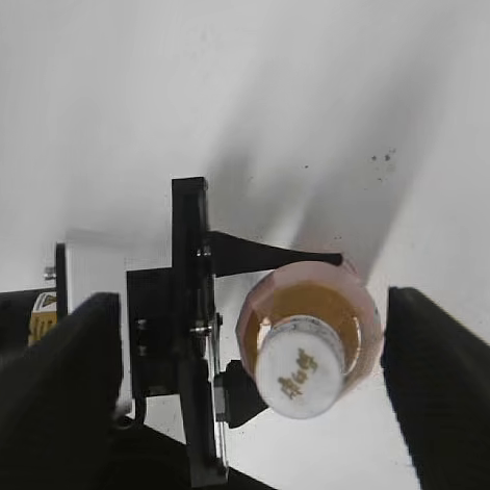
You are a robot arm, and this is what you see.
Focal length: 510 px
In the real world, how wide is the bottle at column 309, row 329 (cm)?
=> 6.0
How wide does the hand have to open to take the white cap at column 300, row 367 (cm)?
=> 2.9
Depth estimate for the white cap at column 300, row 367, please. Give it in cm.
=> 16.6
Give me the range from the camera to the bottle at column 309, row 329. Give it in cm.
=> 17.0
